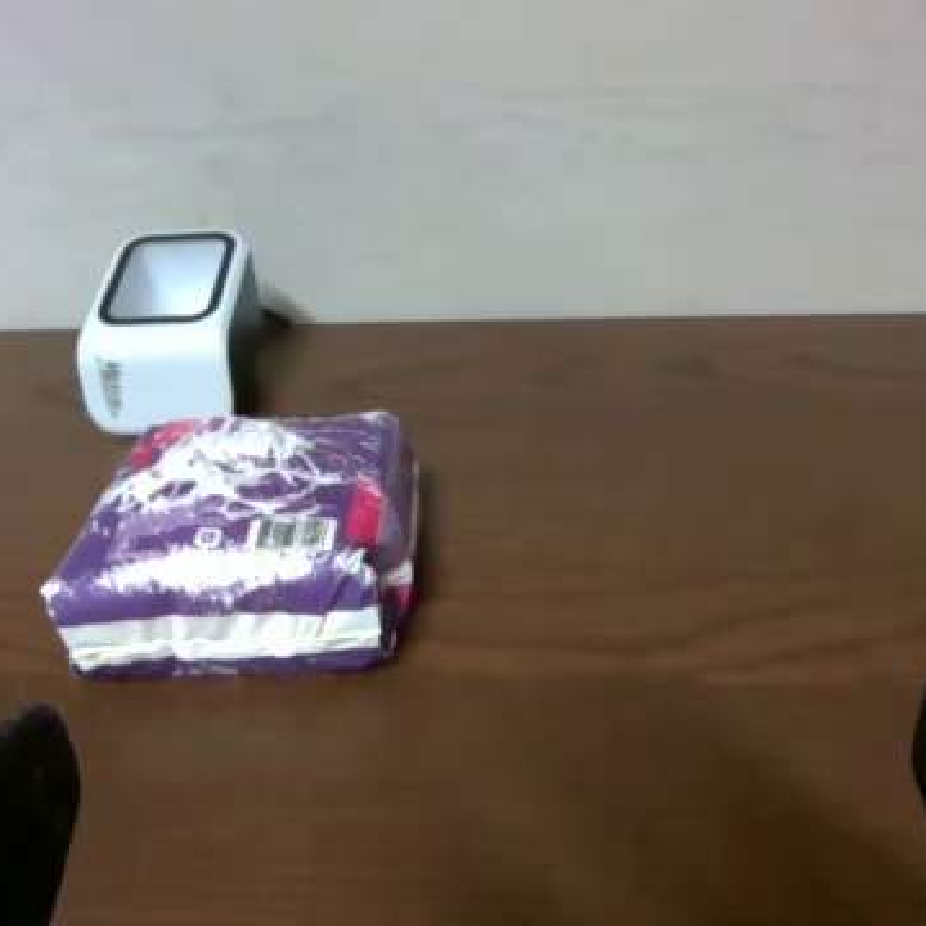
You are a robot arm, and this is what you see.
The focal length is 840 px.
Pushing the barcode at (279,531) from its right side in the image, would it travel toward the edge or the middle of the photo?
The edge
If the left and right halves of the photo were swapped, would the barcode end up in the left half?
No
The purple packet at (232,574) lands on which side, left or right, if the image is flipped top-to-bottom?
Left
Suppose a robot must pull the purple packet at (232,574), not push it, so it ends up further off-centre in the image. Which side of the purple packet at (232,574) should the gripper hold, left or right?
Left
